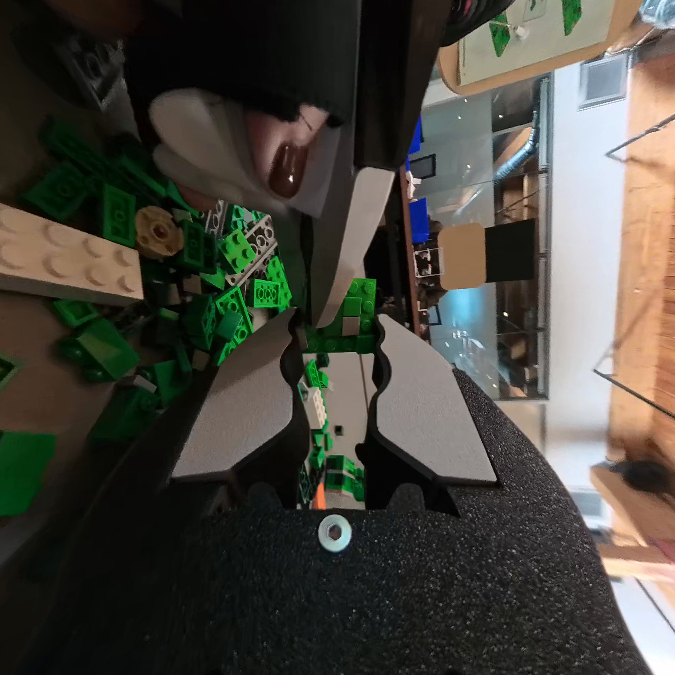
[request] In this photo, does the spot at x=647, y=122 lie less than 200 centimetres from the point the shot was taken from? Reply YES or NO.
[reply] NO
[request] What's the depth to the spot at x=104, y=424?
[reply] approximately 8.1 centimetres
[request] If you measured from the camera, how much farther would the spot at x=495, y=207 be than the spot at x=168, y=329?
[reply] approximately 332.2 centimetres
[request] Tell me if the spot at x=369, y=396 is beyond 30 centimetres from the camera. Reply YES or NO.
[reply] YES
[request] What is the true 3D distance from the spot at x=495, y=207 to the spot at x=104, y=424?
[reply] approximately 419.9 centimetres
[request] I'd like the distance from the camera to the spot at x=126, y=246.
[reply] approximately 8.5 centimetres
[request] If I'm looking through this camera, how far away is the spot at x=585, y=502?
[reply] approximately 391.0 centimetres
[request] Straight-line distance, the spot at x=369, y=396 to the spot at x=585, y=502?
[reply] approximately 522.4 centimetres
